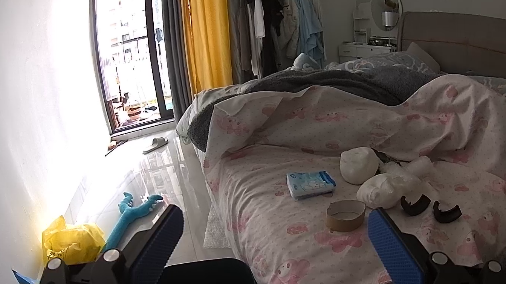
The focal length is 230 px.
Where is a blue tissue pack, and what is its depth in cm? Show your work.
Location: (304, 184)
Edges: (287, 186), (335, 183)
Apparent size = √((335 - 287)² + (186 - 183)²) = 48 px
Real size ≈ 7.8 cm
Distance = focal length · real size / apparent size = 230 · 7.8 / 48 = 37.4 cm
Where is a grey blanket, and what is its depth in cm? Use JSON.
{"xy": [387, 86], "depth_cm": 55.8}
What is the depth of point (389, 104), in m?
0.556
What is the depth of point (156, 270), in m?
0.078
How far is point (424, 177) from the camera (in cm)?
35.7
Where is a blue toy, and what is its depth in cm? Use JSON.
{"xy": [130, 213], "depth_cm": 92.6}
